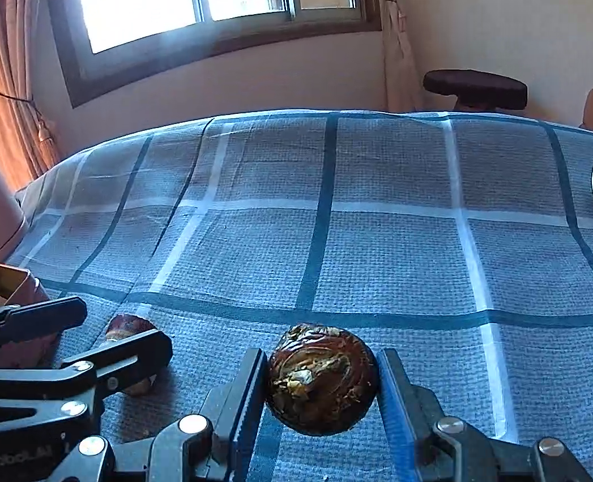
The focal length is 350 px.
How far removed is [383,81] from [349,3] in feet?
1.91

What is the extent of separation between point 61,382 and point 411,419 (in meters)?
0.10

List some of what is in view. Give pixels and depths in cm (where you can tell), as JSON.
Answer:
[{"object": "blue checked tablecloth", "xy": [428, 246], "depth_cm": 22.2}, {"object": "round dark brown fruit", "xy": [321, 379], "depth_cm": 9.7}, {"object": "sugarcane", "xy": [131, 328]}]

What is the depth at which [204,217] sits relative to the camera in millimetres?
279

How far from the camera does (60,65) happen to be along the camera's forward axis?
0.81 metres

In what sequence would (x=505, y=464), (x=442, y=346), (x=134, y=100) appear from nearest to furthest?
(x=505, y=464) < (x=442, y=346) < (x=134, y=100)

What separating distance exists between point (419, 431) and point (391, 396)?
2.0cm

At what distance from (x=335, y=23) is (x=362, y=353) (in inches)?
77.49

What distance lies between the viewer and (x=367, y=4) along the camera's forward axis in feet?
5.80

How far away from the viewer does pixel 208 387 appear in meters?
0.16

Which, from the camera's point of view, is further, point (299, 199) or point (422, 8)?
point (422, 8)

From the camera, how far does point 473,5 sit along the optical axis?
63.57 inches

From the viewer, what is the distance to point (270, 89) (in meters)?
1.50

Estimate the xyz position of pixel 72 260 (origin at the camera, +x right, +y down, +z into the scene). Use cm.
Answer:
(-21.4, 1.4, 28.2)

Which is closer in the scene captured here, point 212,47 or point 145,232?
point 145,232

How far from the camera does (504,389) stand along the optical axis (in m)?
0.13

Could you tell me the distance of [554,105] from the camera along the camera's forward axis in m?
1.60

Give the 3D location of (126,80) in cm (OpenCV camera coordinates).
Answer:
(-59.2, -56.2, 101.1)
